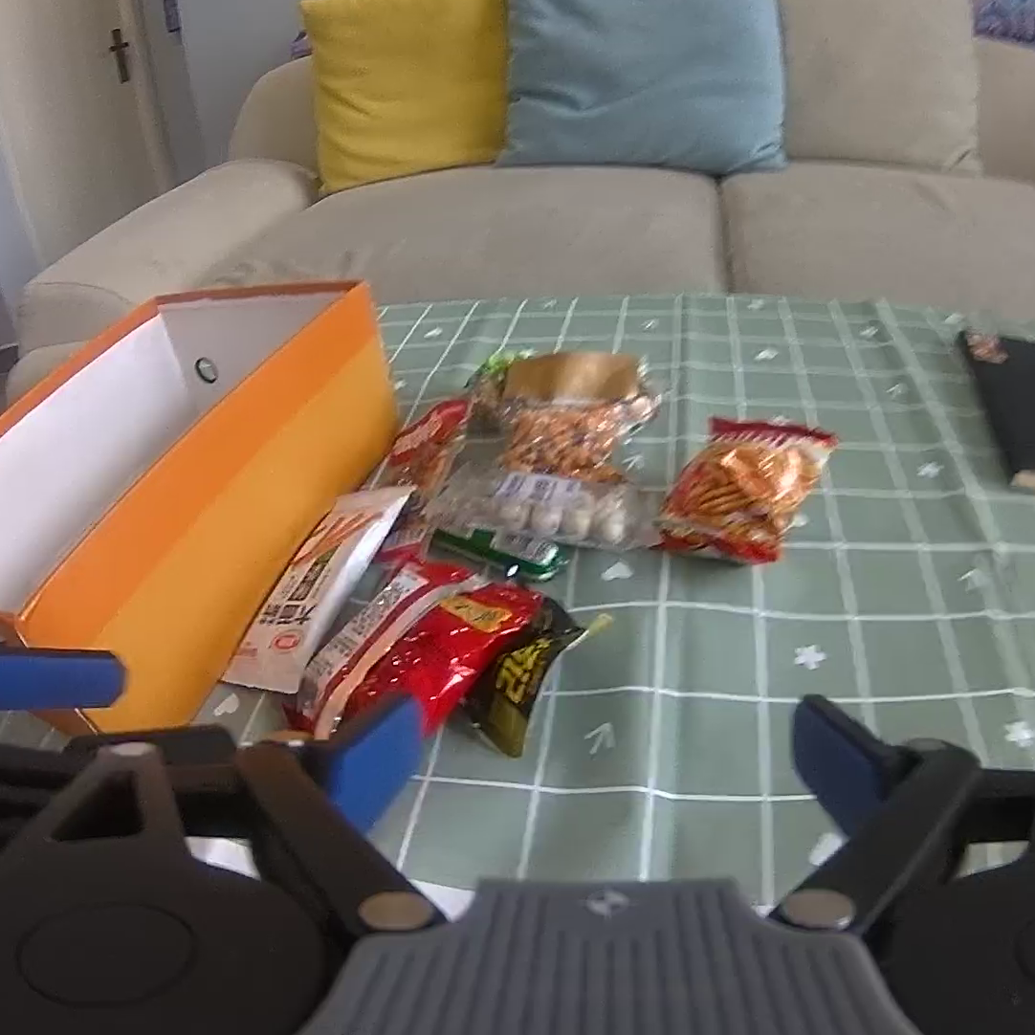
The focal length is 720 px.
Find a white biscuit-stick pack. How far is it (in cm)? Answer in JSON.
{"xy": [315, 599], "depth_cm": 33.6}
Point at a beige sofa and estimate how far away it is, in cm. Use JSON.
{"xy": [716, 216], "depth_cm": 84.0}
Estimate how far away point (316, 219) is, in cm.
92.9
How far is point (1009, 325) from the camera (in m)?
0.581
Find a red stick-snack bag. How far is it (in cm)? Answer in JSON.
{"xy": [745, 489], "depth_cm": 34.4}
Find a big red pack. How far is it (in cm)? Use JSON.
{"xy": [429, 656], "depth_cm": 28.5}
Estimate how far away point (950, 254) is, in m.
0.688
